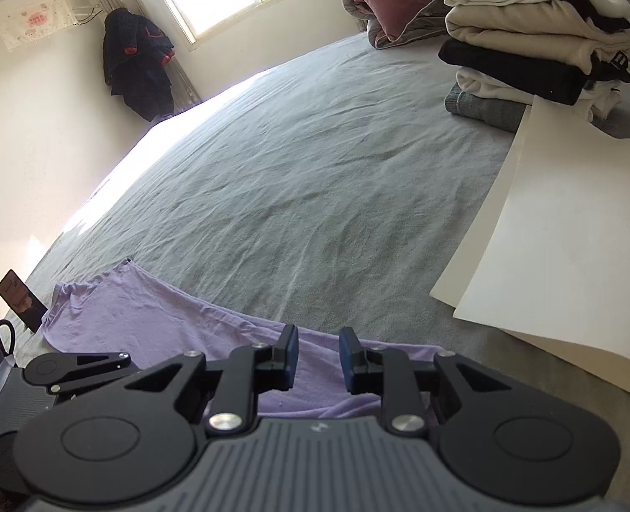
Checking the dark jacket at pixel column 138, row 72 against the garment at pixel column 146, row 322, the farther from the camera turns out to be the dark jacket.
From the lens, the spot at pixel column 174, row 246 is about 41.8 cm away.
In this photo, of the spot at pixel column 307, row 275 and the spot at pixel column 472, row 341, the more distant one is the spot at pixel column 307, row 275.
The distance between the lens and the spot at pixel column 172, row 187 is 62.7 cm.
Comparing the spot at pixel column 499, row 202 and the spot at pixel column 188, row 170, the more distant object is the spot at pixel column 188, row 170.
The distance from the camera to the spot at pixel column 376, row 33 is 78.7 cm.
